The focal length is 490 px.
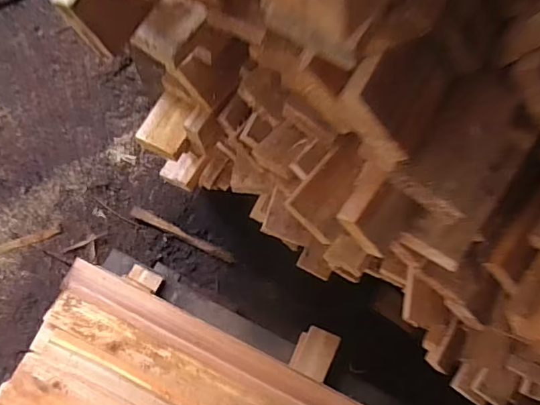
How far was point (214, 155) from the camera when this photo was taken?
695 mm

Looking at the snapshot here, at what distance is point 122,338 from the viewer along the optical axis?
73.9 cm

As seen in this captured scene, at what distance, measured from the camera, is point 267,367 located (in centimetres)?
73.0

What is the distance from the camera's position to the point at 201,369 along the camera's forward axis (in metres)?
0.73

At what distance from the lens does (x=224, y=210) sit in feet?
3.24

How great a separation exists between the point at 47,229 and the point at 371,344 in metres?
0.64

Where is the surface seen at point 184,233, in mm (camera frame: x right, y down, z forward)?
(-164, 62, 972)

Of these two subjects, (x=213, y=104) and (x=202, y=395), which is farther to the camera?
(x=202, y=395)

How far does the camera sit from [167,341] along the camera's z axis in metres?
0.74

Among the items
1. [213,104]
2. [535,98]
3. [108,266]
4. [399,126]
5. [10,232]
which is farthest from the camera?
[10,232]

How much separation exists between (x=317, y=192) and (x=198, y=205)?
0.60m

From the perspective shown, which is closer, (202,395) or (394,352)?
(202,395)

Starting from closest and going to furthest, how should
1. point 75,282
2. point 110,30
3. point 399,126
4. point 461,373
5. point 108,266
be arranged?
point 399,126 → point 110,30 → point 461,373 → point 75,282 → point 108,266

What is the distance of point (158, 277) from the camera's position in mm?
832

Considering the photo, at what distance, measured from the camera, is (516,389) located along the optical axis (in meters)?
0.67

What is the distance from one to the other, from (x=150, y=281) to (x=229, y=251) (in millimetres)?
200

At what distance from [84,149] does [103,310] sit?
375 mm

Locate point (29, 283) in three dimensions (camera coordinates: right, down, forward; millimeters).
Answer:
(-431, 149, 913)

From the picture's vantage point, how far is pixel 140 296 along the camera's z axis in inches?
30.14

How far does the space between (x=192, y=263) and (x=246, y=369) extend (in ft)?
0.96

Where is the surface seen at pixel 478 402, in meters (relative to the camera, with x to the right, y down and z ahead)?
(0.310, 0.297, 0.681)

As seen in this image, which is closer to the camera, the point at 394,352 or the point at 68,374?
the point at 68,374

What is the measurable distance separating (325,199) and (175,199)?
61.5 cm
